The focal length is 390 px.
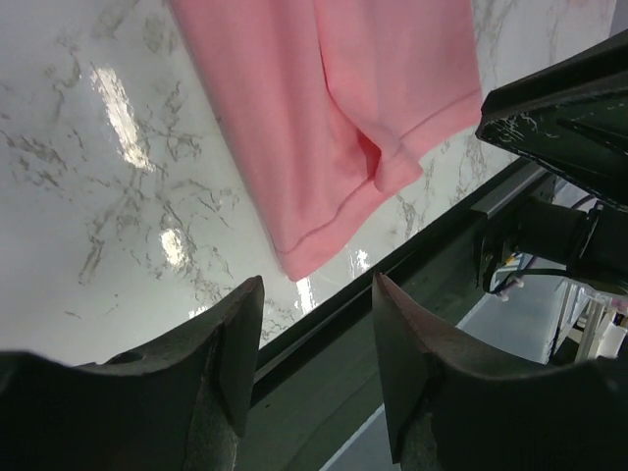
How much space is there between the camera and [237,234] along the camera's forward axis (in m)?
0.193

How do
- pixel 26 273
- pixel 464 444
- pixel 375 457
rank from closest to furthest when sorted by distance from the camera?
pixel 464 444, pixel 26 273, pixel 375 457

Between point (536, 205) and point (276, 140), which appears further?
point (536, 205)

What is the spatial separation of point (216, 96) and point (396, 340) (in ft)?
0.408

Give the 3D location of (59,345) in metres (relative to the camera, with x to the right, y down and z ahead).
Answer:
(-0.102, 0.043, 0.150)

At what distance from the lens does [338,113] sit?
20.7 cm

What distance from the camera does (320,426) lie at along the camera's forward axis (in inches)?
11.54

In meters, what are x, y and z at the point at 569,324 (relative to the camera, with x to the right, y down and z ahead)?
(0.642, 0.224, 0.978)

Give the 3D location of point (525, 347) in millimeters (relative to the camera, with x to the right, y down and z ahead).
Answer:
(381, 205, 707)

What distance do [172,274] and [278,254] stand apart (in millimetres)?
58

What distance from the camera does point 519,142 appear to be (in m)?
0.190

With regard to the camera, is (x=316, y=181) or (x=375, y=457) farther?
(x=375, y=457)

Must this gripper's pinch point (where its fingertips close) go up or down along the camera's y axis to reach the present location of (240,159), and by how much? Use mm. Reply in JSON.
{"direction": "up", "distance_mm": 55}

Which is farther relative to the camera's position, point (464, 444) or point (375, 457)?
point (375, 457)

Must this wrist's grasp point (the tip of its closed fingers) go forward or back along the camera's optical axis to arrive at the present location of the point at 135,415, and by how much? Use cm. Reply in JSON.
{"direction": "back", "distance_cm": 9.8}

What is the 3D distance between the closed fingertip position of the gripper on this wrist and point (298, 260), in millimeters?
66

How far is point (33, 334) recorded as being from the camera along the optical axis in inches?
5.61

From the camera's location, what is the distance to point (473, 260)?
40.2 centimetres

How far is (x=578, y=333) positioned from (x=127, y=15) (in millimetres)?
1460

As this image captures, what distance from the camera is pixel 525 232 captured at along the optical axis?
0.424 m

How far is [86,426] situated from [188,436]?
0.027m

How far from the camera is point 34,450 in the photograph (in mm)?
36

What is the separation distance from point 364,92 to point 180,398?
194 mm

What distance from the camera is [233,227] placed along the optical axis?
18.9 cm

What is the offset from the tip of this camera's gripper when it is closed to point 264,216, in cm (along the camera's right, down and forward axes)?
(-2.7, -2.9, 4.8)

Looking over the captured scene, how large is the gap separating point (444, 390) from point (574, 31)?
1.660ft

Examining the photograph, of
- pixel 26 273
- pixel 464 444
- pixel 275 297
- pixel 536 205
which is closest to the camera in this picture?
pixel 464 444
